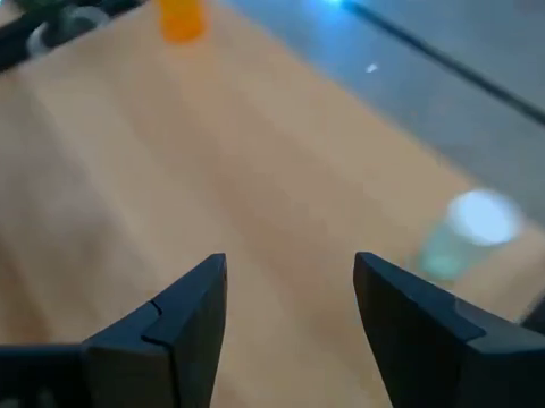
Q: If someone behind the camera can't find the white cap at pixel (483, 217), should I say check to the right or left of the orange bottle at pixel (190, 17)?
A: Right.
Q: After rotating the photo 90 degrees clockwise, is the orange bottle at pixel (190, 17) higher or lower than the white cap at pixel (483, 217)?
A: Higher.
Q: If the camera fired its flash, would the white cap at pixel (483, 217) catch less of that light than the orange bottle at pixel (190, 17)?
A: No.
